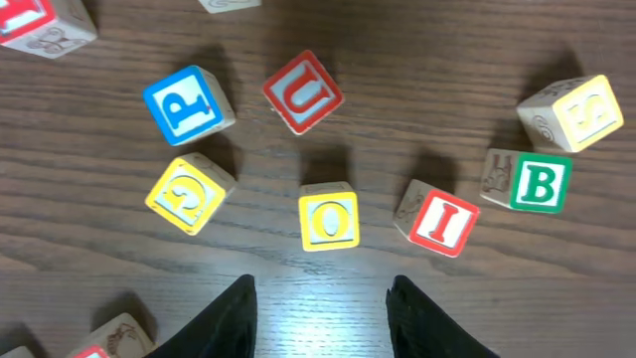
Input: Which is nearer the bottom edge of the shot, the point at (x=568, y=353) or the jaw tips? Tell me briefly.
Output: The point at (x=568, y=353) is nearer the bottom of the shot than the jaw tips.
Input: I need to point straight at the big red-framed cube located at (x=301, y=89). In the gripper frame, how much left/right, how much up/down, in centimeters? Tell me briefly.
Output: Move the gripper 0.8 cm left and 4.2 cm up.
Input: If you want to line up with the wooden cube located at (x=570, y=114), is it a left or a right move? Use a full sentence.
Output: Relative to the gripper, the wooden cube located at (x=570, y=114) is on the right.
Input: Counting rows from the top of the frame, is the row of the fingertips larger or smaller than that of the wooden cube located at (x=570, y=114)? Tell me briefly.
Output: The row number is larger for the fingertips.
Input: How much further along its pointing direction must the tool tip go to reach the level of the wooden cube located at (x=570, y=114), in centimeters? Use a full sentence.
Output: Depth-wise, along the approach, the wooden cube located at (x=570, y=114) lies in front of the fingers by 8.9 cm.
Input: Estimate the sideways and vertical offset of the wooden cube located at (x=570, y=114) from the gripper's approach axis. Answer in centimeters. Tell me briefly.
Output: Shift 12.7 cm right and 3.0 cm up.
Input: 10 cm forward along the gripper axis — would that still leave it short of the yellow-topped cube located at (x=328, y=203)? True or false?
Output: False
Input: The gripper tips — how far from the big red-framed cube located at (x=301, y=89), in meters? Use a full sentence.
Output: The separation between the fingertips and the big red-framed cube located at (x=301, y=89) measures 0.097 m.
